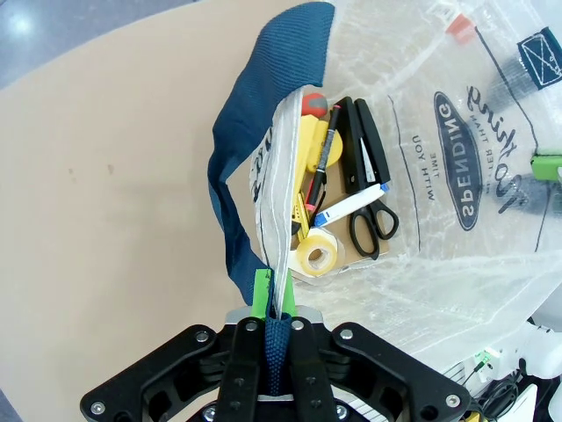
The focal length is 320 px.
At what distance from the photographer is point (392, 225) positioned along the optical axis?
301 millimetres

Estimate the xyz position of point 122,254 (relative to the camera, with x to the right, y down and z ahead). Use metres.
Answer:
(-0.208, 0.035, 0.362)

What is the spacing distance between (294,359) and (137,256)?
332 mm

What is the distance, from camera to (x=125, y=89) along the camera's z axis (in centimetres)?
35.5

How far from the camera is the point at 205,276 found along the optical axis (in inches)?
15.09

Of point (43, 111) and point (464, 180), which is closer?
point (464, 180)

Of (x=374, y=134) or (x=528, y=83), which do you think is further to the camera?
(x=374, y=134)

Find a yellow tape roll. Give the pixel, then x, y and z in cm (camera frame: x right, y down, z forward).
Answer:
[316,255], at (2.6, 2.5, 28.2)

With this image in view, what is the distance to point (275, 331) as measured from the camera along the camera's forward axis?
11.5 centimetres

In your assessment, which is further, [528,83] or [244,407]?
[528,83]

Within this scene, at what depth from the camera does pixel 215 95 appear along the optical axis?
14.90 inches

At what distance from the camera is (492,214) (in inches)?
7.94

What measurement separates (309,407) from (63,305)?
41.5cm

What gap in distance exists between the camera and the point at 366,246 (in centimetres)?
29.5

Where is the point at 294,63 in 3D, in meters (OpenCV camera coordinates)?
(0.003, -0.061, 0.107)

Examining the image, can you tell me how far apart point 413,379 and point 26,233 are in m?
0.469

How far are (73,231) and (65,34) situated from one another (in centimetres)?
29.4

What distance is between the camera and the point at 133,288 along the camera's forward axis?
366 millimetres
